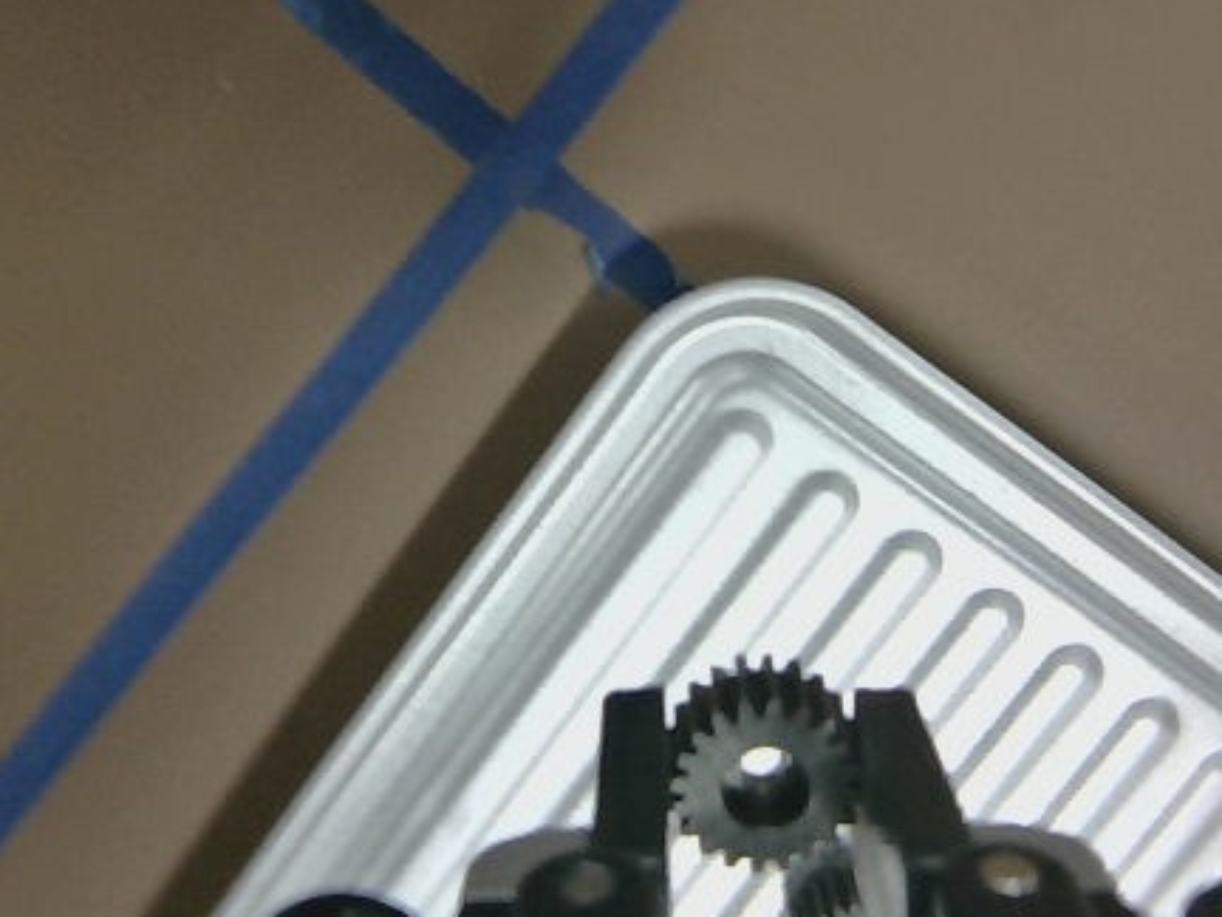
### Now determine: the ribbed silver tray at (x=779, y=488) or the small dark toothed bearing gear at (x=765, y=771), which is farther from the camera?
the ribbed silver tray

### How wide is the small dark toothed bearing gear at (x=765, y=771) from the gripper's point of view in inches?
0.7 inches

